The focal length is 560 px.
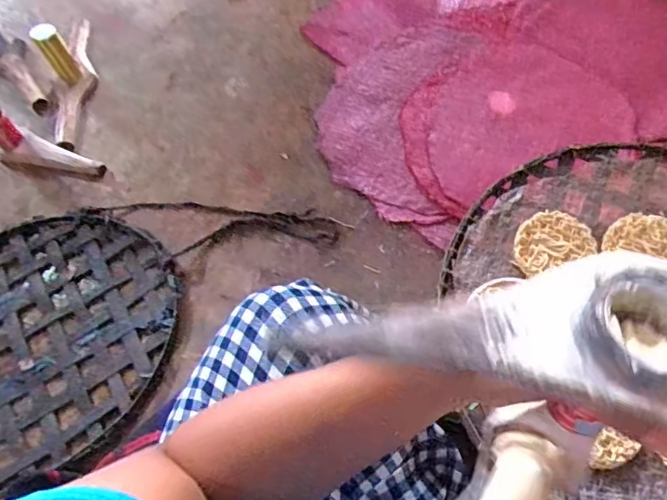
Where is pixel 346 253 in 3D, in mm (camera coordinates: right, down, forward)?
(23, 7, 794)

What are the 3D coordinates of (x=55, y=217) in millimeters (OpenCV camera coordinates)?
(-390, -42, 884)

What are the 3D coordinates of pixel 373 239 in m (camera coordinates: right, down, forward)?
(0.061, -0.013, 0.792)

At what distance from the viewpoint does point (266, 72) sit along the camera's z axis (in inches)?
39.29

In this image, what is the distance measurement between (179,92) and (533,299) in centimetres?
90.5

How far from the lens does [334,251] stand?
0.801m

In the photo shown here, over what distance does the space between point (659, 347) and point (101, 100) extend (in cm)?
96.9

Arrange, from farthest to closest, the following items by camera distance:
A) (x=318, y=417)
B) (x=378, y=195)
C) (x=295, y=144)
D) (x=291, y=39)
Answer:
(x=291, y=39) → (x=295, y=144) → (x=378, y=195) → (x=318, y=417)

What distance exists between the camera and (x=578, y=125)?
0.838 metres

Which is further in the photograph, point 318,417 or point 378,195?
point 378,195

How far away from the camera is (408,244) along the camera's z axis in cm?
78.1

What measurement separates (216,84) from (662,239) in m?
0.761

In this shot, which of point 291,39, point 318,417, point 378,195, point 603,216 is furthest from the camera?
point 291,39

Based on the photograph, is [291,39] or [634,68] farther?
[291,39]

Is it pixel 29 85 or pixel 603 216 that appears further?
pixel 29 85

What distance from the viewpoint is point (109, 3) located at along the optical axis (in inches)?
44.95

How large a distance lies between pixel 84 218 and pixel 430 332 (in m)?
0.783

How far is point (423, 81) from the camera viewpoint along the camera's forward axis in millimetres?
913

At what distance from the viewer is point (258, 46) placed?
3.400 ft

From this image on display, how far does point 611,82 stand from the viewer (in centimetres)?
86.3

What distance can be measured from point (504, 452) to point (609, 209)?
30.9cm

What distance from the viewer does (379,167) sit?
0.848 m

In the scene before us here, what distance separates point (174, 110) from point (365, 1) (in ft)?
1.257
